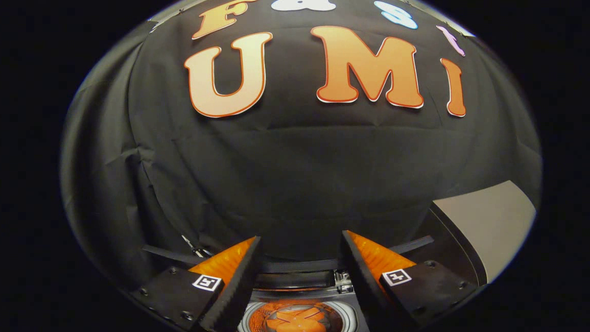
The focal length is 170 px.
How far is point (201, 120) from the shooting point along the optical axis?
0.48m

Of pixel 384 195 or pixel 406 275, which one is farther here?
pixel 384 195

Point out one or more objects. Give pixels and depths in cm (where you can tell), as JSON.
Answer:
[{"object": "round-drummed washing machine", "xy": [296, 323]}, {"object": "black cloth booth wall", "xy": [296, 167], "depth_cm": 51.9}]

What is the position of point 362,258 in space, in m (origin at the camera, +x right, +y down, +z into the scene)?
(0.048, 0.074, 0.094)

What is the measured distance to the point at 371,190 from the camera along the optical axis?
0.54 meters

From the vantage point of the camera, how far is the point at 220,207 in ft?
2.02

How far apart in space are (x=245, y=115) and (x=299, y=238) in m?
0.57

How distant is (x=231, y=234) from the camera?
2.240 ft

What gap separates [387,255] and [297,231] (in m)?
0.58

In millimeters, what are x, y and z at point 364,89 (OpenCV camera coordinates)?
(200, -260, 409)

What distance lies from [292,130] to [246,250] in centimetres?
40.9

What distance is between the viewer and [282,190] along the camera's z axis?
555mm

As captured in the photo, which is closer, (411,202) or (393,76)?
(393,76)

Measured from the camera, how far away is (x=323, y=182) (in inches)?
20.97

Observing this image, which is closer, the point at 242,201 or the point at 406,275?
the point at 406,275

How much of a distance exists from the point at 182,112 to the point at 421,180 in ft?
3.06

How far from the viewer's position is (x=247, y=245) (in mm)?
126

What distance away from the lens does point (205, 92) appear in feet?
1.41
